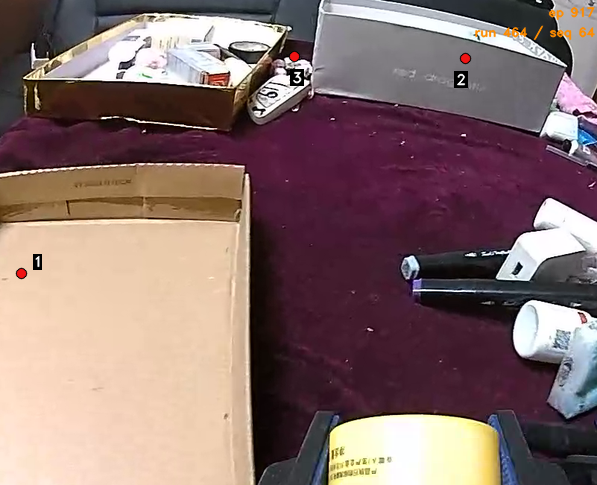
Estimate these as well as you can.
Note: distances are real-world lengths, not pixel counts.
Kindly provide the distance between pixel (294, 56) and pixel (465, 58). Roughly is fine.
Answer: About 24 centimetres
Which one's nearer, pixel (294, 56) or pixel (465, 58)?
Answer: Pixel (465, 58)
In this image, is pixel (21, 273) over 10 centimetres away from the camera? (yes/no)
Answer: Yes
